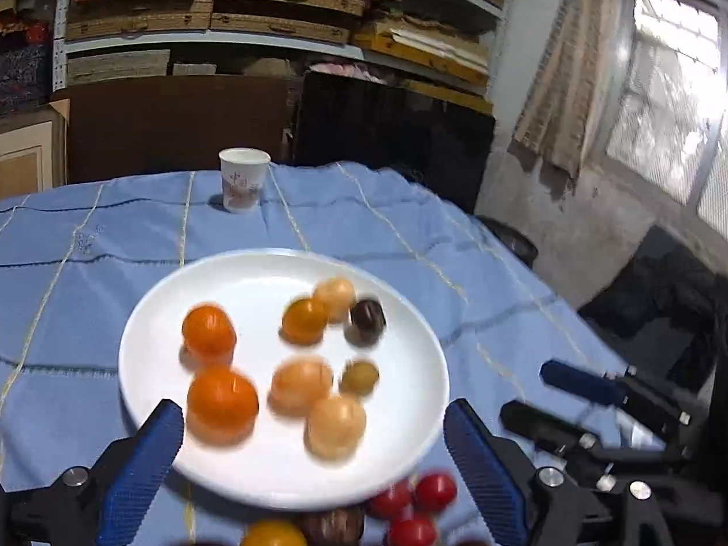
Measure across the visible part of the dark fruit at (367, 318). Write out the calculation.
True size ~ 4.1 cm
Opposite edges: (361, 299), (375, 342)
Apparent size = sqrt((375 - 361)**2 + (342 - 299)**2) = 45 px
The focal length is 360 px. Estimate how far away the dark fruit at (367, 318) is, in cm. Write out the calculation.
Distance = focal length * true size / apparent size = 360 * 4.1 / 45 = 32.8 cm
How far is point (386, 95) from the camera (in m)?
1.190
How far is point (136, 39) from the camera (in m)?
0.848
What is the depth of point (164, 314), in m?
0.281
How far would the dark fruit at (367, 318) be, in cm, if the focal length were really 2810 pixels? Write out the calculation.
Distance = focal length * true size / apparent size = 2810 * 4.1 / 45 = 256.0 cm
